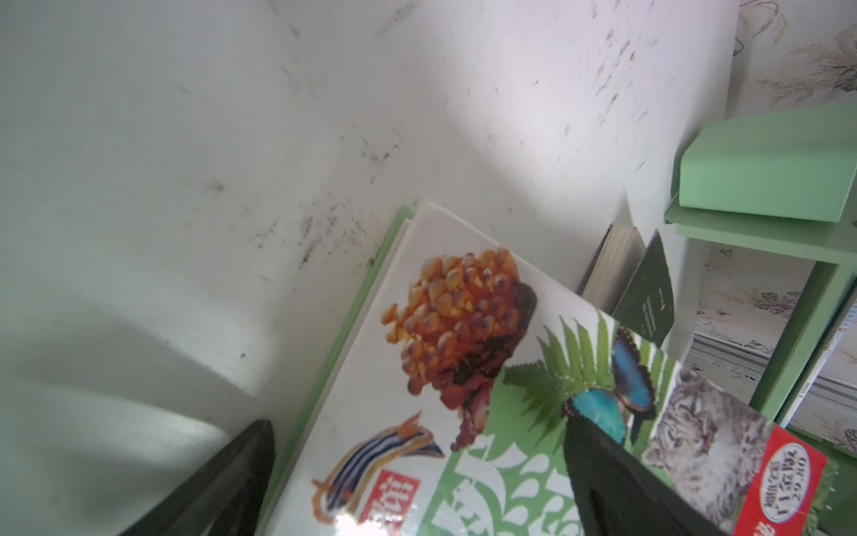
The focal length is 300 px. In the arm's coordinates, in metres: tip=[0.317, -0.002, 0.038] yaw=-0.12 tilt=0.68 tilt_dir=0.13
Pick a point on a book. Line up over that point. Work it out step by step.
Book: at (426, 449)
Where the gripper would land: (423, 434)
Offset right in the picture ≈ -0.001 m
Offset up in the picture ≈ -0.004 m
Picture right, in the arm's axes = (cos(yaw), sin(yaw)) = (cos(-0.12), sin(-0.12)) = (0.993, -0.120)
Picture up, in the arm's axes = (-sin(yaw), cos(yaw)) = (0.120, 0.993)
Move = offset right · picture right + offset up · picture up = -0.001 · (0.993, -0.120) + (-0.004) · (0.120, 0.993) = (-0.001, -0.004) m
New position = tip + move = (0.317, -0.002) + (-0.001, -0.004) = (0.316, -0.006) m
Distance to move = √((-0.001)² + (-0.004)²) = 0.004 m
Lined up already (within 0.02 m)? 0.004 < 0.02, so yes
